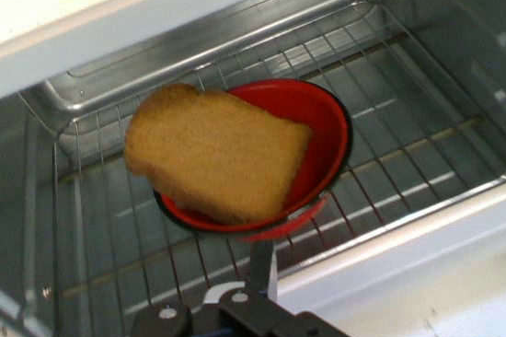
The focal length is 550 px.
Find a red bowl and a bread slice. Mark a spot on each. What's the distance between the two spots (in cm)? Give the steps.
Red bowl: at (299, 101), depth ≈ 45.0 cm
Bread slice: at (213, 152), depth ≈ 42.1 cm
Difference in the image plane ≈ 7.7 cm
Depth difference = 45.0 − 42.1 = 2.9 cm
Distance = √(difference in the image plane² + depth difference²) = √(7.7² + 2.9²) = 8.2 cm
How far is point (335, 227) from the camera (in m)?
0.448
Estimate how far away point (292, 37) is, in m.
0.619
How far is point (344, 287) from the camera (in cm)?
39.3
